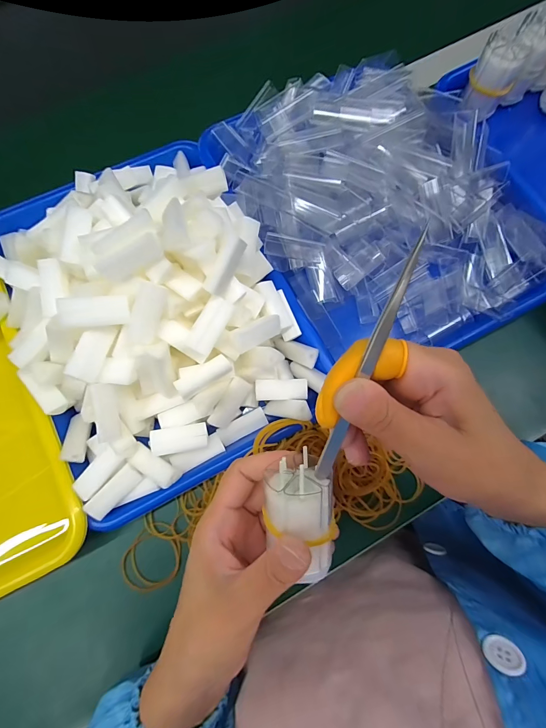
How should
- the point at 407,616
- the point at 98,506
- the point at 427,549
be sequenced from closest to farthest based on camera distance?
the point at 407,616
the point at 98,506
the point at 427,549

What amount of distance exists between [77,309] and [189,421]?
0.121 meters

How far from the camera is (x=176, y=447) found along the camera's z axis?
274mm

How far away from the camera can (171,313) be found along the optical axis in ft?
0.828

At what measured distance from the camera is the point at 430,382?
156 millimetres

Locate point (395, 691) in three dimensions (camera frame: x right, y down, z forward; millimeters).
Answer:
(70, 186, 190)

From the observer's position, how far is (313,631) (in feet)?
0.816

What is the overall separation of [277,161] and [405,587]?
0.404 metres

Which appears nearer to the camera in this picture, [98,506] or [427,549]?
[98,506]

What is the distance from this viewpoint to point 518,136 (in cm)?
39.8

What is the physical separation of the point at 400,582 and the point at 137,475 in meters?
0.239

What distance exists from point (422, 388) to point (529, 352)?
26.6cm

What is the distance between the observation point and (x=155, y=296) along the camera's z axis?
240 mm

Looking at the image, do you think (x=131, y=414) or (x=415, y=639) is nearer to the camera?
(x=415, y=639)

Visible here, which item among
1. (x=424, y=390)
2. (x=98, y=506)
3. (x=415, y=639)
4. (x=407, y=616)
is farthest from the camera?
(x=98, y=506)

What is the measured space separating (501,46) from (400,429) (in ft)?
1.272

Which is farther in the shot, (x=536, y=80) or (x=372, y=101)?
(x=536, y=80)

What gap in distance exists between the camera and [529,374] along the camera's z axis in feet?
1.126

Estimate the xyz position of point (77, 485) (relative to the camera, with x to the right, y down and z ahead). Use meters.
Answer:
(-0.157, 0.097, 0.266)

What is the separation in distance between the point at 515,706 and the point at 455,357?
0.179 meters

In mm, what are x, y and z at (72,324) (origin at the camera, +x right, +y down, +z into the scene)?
(-143, -29, 237)

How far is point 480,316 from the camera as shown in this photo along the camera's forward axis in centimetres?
31.6

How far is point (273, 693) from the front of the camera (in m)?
0.208
